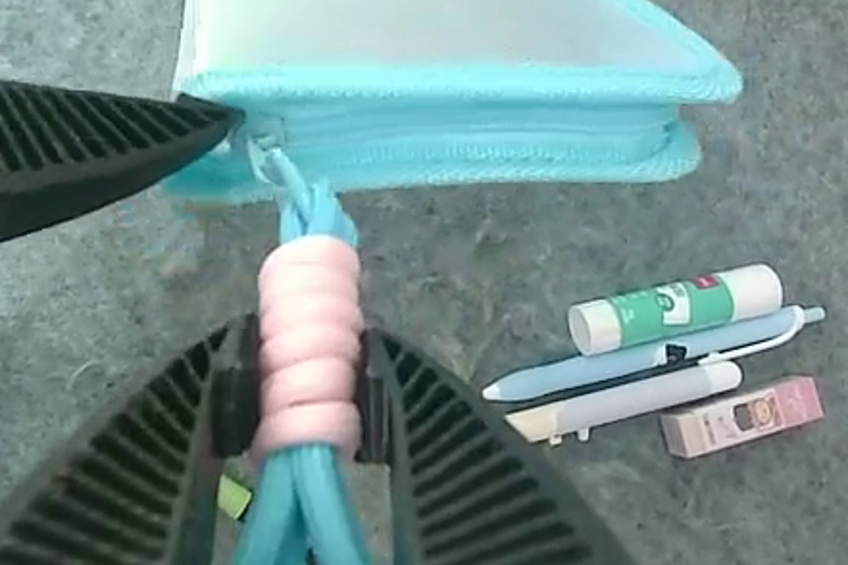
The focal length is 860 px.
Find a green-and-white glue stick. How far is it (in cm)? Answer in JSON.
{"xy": [675, 306], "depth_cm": 33.5}
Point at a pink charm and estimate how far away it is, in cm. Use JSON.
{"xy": [314, 300], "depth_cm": 13.2}
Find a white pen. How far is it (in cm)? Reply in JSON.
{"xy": [623, 404], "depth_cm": 33.1}
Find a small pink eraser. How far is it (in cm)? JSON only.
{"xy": [745, 416], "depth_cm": 33.2}
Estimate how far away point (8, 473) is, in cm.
30.3
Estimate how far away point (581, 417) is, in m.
0.33
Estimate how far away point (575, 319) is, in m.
0.34
